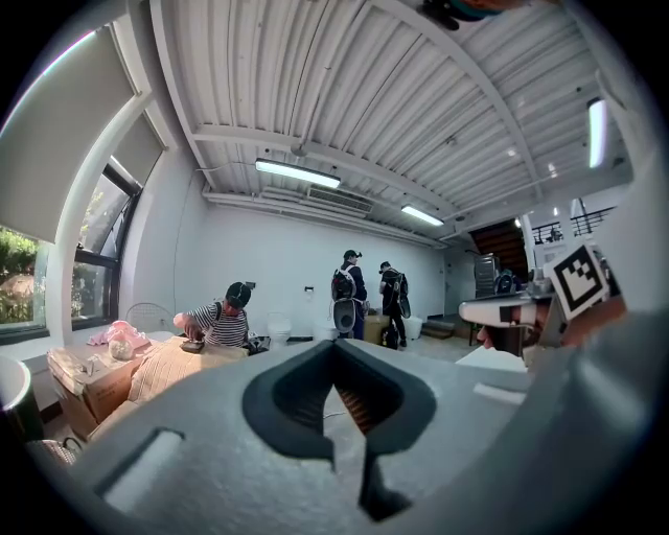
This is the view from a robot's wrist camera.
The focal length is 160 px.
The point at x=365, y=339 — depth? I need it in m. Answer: Roughly 2.55m.
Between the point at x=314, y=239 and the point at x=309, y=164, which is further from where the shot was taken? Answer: The point at x=314, y=239.
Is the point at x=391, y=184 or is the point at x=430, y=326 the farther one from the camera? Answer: The point at x=430, y=326.
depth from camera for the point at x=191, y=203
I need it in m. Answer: Roughly 1.97m.
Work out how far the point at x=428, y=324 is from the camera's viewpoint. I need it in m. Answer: Roughly 3.85m.
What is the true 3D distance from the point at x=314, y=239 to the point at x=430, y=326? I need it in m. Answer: Roughly 3.81m.
